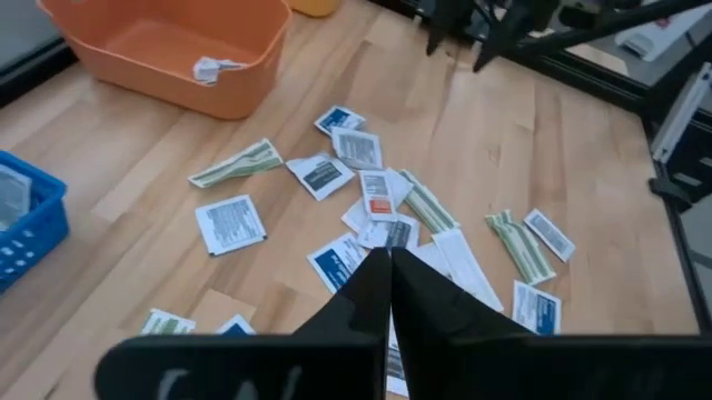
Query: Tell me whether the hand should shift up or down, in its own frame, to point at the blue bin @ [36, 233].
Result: To aim directly at the blue bin @ [36, 233], the end effector must shift, in its own frame, down.
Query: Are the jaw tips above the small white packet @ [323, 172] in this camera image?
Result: No.
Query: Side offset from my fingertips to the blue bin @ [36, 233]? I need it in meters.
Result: From here, 0.230 metres left.
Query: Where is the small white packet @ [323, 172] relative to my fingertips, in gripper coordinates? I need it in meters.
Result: Go 0.048 metres left, 0.041 metres down and 0.260 metres forward.
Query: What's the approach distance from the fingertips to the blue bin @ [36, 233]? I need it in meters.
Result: The blue bin @ [36, 233] is 0.123 metres ahead.
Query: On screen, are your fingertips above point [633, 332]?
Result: Yes.
